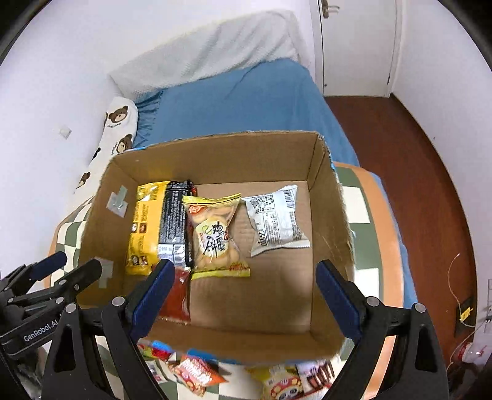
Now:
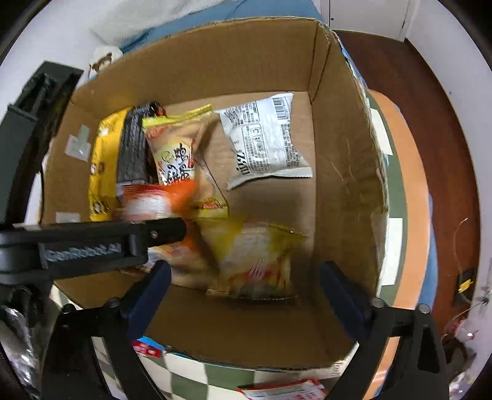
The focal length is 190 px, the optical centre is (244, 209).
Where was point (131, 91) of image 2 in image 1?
[172, 169]
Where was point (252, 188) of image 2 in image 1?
[268, 255]
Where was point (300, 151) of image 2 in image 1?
[302, 229]
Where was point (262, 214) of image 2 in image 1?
[274, 273]
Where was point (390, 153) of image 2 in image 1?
[367, 221]
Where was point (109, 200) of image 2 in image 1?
[149, 256]
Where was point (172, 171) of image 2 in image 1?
[211, 241]
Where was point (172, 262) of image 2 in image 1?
[206, 307]
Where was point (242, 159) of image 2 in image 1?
[262, 236]
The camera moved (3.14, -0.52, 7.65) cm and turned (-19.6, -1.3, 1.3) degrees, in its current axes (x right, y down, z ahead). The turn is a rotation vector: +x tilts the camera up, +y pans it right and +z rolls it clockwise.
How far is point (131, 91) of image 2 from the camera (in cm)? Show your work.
Same point in image 1: (172, 169)
Lens distortion: too large to triangulate
Depth ≈ 17.6 cm
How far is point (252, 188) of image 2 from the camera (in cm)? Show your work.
Same point in image 1: (268, 255)
Lens distortion: small
With the camera's turn undone = (268, 255) rotated by (19.6, 1.3, -1.3) degrees = (272, 189)
Disparity in x = 272 - 252 = 20 px
Pixels from centre = 272 - 244 = 28 px
Depth = (focal length * move right - pixels from centre * move ahead) / disparity = (190 * 3.14 - 28 * 7.65) / 20 = (596.6 - 214.2) / 20 = 382.4 / 20 = 19.1 cm
